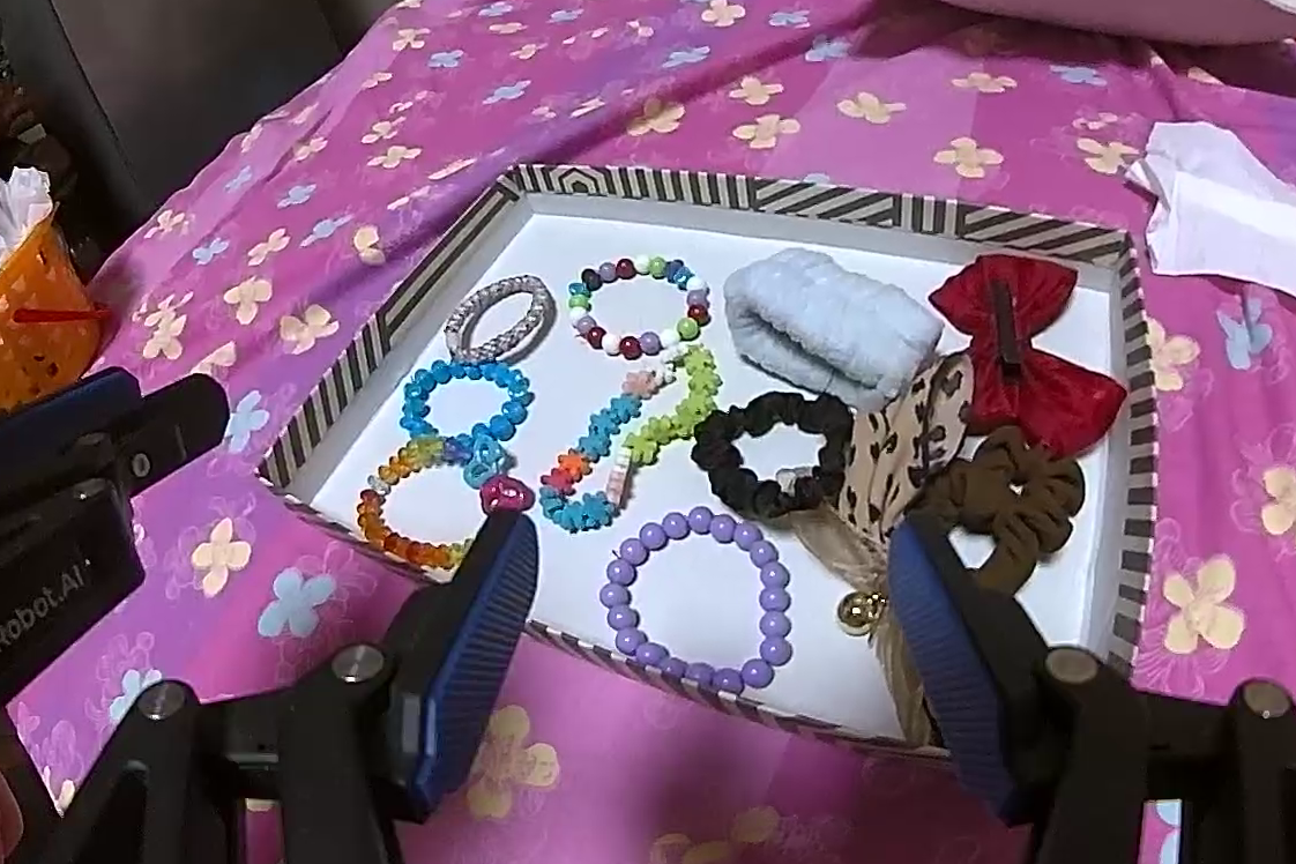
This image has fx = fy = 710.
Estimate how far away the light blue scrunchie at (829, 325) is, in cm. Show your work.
Real size ≈ 5.2 cm
Edge pixels: (797, 387), (852, 270)
Size in the image = √((852 − 797)² + (387 − 270)²) = 129 px
Depth = focal length × real size ÷ size in the image = 710 × 5.2 ÷ 129 = 28.6 cm
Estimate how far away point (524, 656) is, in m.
0.228
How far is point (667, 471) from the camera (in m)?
0.274
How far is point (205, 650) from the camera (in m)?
0.238
